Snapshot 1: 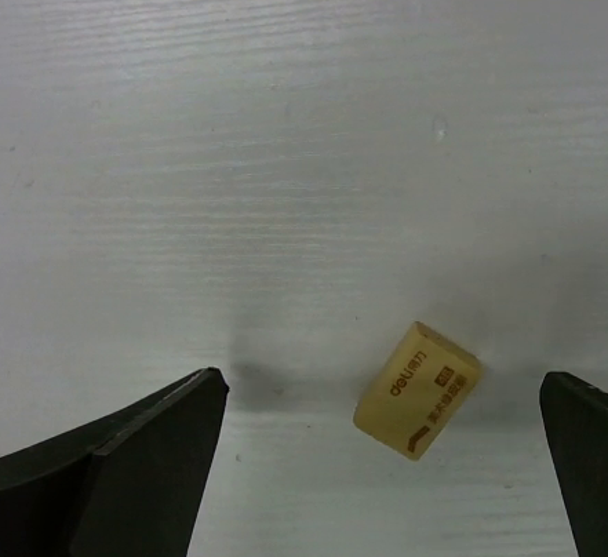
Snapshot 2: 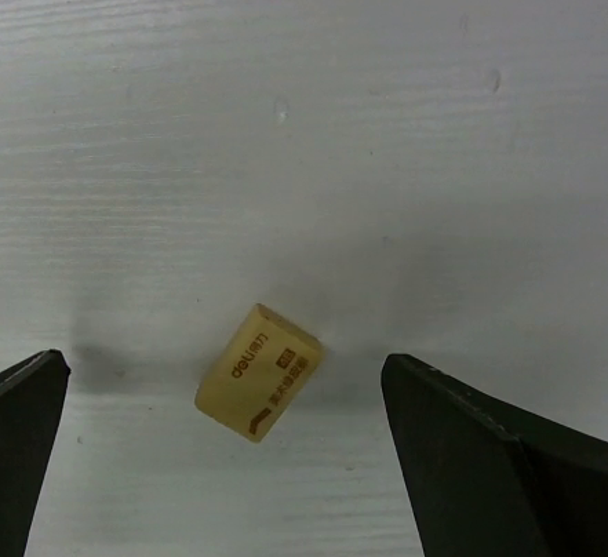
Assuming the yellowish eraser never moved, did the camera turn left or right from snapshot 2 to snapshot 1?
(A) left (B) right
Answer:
A
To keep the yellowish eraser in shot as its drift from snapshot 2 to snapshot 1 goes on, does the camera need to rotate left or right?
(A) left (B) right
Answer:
B
